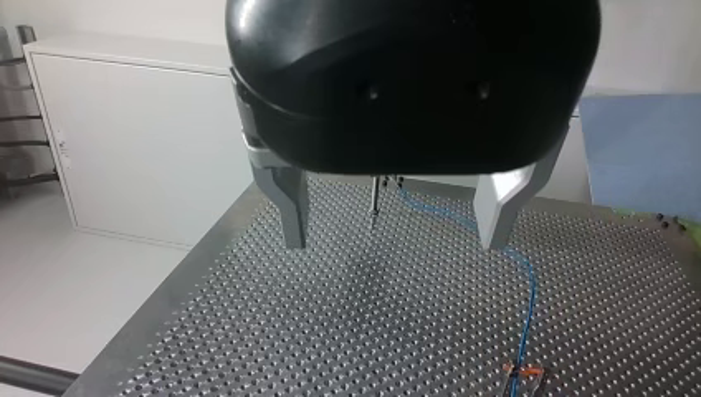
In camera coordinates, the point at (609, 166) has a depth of 113.2 cm.
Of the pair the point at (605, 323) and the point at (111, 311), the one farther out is the point at (111, 311).
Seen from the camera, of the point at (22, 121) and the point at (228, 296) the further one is the point at (22, 121).
